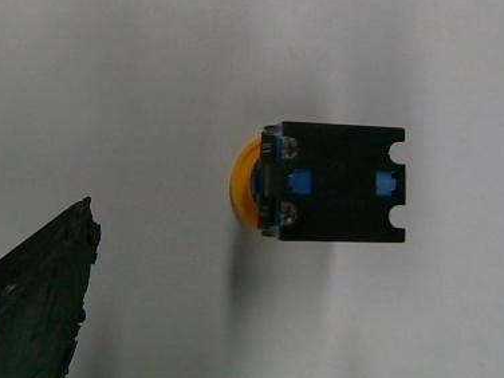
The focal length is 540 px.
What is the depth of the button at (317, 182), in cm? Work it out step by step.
Actual span ~ 2.9 cm
Edge pixels: (316, 242), (319, 124)
Span in pixels = sqrt((319 - 316)**2 + (242 - 124)**2) = 118 px
Depth = focal length * actual span / span in pixels = 540 * 2.9 / 118 = 13.3 cm
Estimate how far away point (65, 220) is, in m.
0.090
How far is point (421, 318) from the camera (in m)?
0.207
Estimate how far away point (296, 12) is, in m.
0.221
